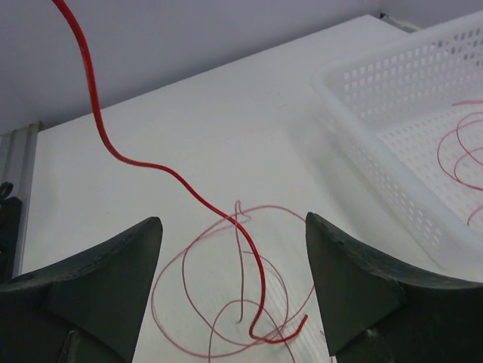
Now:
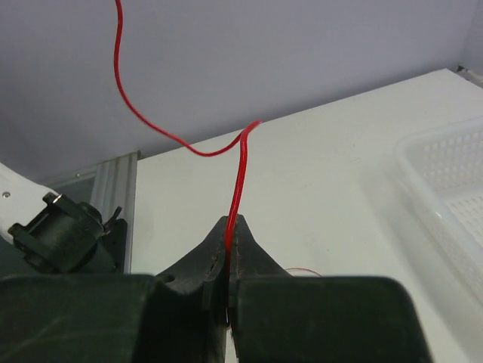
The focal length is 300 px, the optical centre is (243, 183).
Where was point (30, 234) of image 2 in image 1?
moved
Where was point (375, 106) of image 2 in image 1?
[300, 53]
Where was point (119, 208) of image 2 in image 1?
[11, 186]
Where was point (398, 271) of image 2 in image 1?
[326, 211]
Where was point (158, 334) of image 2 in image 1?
on the gripper
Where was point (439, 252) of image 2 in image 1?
[367, 187]
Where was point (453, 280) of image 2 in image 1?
[382, 212]
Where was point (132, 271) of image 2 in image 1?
[26, 254]
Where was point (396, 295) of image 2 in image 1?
on the gripper
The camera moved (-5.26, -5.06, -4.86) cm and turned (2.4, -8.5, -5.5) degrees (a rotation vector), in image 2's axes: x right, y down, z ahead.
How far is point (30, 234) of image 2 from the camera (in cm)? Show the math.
Match in image 1: it moved, so can't triangulate
Estimated depth ≈ 31.5 cm
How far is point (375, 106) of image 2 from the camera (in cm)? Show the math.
Match in image 1: (300, 53)
Lens distortion: small
Without the rotation = (300, 53) rotated by (-2.4, 8.5, 5.5) degrees = (359, 71)
Shift in y = 71 - 106 = -35 px
Pixels from centre = 71 - 183 = -112 px
Depth = (focal length · move down - pixels from centre · move ahead) / shift = (300 · (-5.06) - (-112) · (-4.86)) / (-35) = (-1518 - 544.32) / (-35) = -2062.32 / (-35) = 58.9 cm
